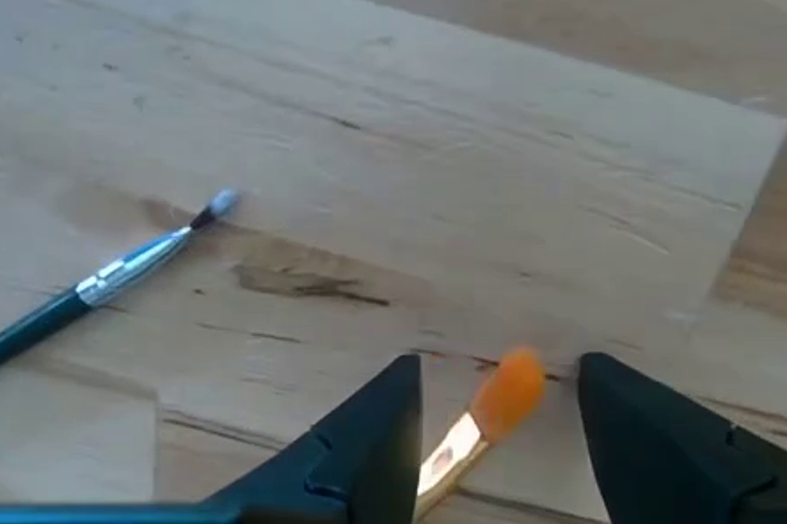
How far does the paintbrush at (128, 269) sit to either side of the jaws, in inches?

3.0 inches left.

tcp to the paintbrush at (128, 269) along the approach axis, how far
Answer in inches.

Around 0.5 inches.

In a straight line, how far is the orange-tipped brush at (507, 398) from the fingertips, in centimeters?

Around 0.7 centimeters.

